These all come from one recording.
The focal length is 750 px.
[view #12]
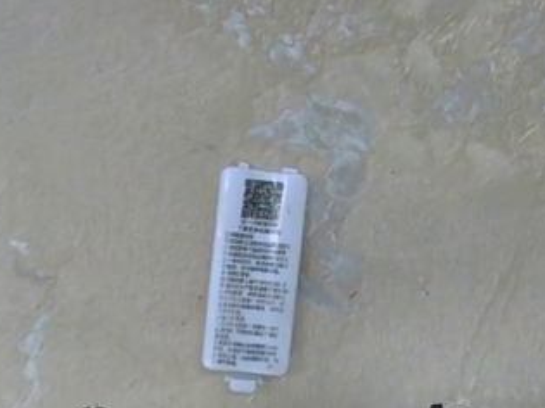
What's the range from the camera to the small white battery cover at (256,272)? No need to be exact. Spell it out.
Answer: two hundred six millimetres
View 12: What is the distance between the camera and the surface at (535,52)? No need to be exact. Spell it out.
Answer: two hundred eleven millimetres
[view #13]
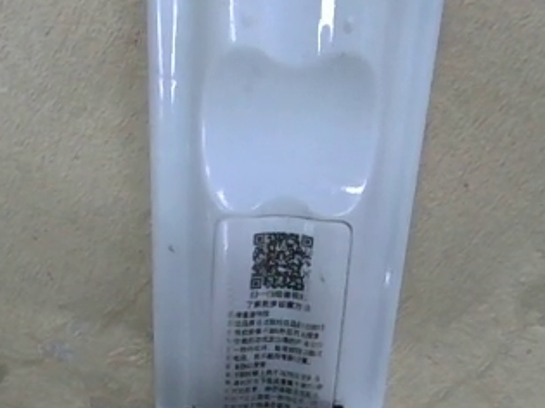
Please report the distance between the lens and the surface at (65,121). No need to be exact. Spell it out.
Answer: one hundred forty-nine millimetres
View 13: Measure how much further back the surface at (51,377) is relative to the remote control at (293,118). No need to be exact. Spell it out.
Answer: thirty-nine millimetres
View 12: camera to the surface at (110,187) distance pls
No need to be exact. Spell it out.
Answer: two hundred seven millimetres
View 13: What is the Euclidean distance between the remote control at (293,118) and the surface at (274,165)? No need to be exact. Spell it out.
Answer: nine millimetres
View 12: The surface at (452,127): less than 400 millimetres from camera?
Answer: yes
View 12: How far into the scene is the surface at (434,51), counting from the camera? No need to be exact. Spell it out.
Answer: two hundred nine millimetres
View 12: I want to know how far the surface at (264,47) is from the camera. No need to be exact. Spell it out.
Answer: two hundred seven millimetres
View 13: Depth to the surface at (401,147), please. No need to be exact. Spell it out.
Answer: one hundred forty millimetres
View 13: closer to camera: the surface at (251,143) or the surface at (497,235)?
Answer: the surface at (251,143)
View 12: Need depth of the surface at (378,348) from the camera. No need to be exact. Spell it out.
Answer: two hundred thirteen millimetres
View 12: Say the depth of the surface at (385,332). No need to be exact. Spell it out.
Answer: two hundred thirteen millimetres
